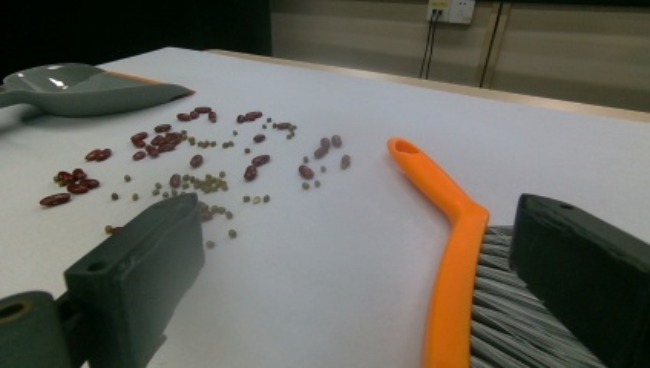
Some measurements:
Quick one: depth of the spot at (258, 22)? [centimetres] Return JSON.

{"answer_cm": 128.5}

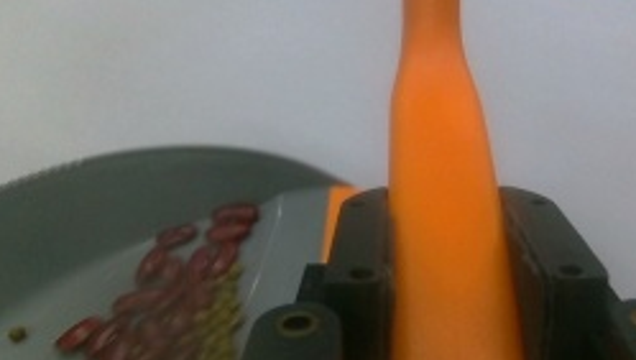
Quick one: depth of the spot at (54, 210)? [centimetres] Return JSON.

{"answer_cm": 20.6}

